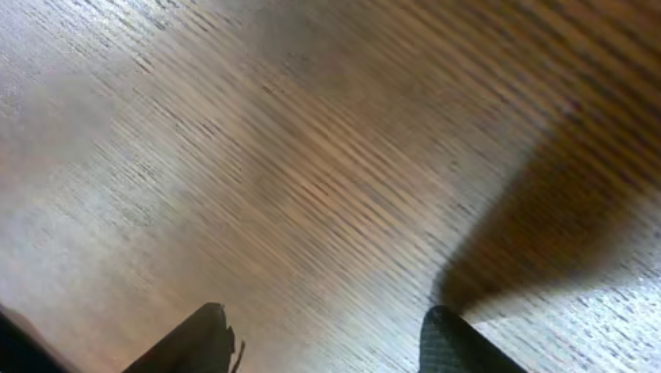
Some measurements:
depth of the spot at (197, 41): 90 mm
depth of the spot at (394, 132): 81 mm
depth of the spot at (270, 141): 96 mm
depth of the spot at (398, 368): 117 mm
